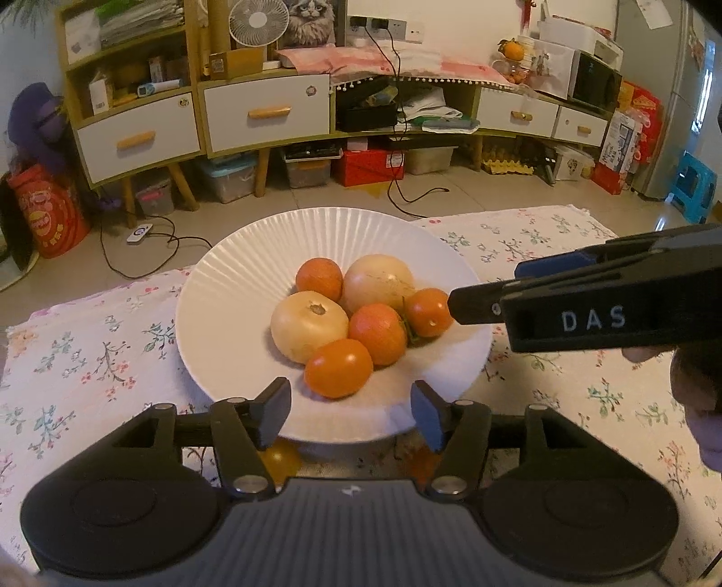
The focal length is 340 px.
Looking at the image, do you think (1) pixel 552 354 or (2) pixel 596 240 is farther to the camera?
(2) pixel 596 240

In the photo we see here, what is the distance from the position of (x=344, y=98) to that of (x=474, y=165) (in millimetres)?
661

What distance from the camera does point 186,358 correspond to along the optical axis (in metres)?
0.174

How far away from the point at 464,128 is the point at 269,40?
0.703 metres

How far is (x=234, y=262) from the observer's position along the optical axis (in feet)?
0.814

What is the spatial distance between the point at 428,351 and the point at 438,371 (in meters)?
0.020

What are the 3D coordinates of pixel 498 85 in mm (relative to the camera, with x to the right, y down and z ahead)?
(534, -807, 928)

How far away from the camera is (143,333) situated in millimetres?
235

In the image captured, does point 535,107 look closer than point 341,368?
No

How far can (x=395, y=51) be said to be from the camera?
84.4cm

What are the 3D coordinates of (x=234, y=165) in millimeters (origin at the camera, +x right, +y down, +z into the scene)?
(-358, -445, 930)

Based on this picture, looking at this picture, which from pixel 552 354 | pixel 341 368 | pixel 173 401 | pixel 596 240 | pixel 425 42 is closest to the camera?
pixel 341 368

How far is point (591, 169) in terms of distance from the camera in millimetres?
1349

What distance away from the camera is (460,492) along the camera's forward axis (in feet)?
0.180

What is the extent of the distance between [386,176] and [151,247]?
0.798m

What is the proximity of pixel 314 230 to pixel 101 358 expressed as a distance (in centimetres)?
21.1

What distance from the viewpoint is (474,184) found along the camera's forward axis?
1.158m

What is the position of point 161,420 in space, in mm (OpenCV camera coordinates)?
(-53, 31, 80)

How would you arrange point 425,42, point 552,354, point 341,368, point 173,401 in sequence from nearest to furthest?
1. point 341,368
2. point 173,401
3. point 552,354
4. point 425,42

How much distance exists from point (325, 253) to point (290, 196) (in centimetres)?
83.9

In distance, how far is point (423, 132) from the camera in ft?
3.259

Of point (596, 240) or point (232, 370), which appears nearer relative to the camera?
point (232, 370)

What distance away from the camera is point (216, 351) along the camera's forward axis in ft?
0.631
